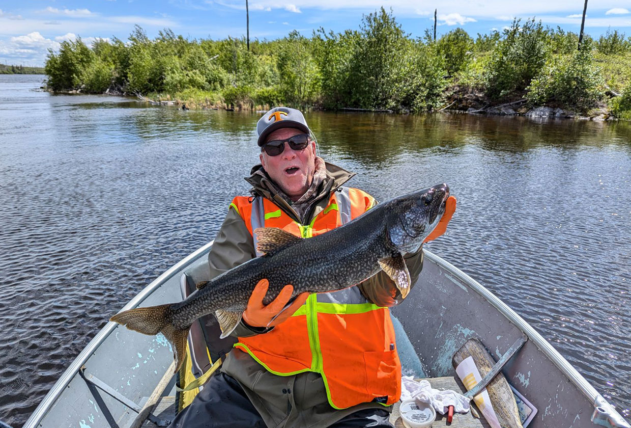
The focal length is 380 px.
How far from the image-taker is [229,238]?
354cm

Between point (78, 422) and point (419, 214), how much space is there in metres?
3.83

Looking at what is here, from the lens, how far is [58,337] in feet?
25.1

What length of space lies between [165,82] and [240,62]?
1340 cm

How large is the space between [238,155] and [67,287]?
15553 mm

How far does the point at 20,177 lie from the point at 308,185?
19.3 metres

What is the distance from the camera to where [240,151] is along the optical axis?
82.2 ft

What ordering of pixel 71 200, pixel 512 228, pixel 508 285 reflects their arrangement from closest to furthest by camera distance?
1. pixel 508 285
2. pixel 512 228
3. pixel 71 200

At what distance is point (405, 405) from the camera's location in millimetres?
4246

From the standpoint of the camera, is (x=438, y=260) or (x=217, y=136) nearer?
(x=438, y=260)

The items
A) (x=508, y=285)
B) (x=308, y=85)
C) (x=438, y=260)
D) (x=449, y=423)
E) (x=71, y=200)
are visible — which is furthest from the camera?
(x=308, y=85)

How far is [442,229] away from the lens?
10.0ft

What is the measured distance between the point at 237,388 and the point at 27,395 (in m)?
5.21

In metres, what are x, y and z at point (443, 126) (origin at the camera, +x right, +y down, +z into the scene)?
(12.21, -8.34, 36.12)

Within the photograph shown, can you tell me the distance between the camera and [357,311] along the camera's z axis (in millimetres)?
3295

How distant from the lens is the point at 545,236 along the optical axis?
1169cm

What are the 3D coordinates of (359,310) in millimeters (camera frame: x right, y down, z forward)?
(377, 836, 3297)

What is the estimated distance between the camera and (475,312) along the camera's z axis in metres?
5.11

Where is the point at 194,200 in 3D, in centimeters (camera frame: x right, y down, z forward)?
(-485, -54, 1527)

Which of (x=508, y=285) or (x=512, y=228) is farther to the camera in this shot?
(x=512, y=228)

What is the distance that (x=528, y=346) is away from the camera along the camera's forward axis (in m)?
4.18

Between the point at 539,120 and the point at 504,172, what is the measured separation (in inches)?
1052
